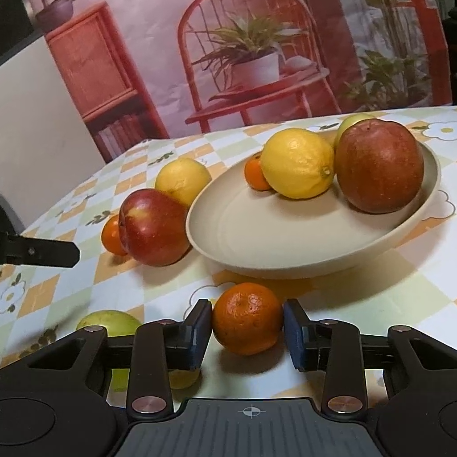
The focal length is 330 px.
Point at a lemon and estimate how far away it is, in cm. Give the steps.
Location: (296, 158)
Edges: (297, 128), (297, 199)
Size in the image = 199 - 128 = 71 px
Real size: about 5.4 cm
Distance = focal length * real size / size in the image = 330 * 5.4 / 71 = 25.1 cm
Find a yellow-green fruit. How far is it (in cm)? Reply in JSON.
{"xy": [118, 323], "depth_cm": 16.1}
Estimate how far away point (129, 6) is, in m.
0.72
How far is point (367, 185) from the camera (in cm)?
20.0
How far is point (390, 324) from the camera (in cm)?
15.0
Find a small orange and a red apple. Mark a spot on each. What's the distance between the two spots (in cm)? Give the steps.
Small orange: pixel (246, 319), depth: about 13.0 cm
Red apple: pixel (152, 220), depth: about 24.0 cm
Offset across the image: about 8.2 cm
Depth offset = 24.0 - 13.0 = 11.0 cm
Total distance = sqrt(offset across the image^2 + depth offset^2) = sqrt(8.2^2 + 11.0^2) = 13.7 cm
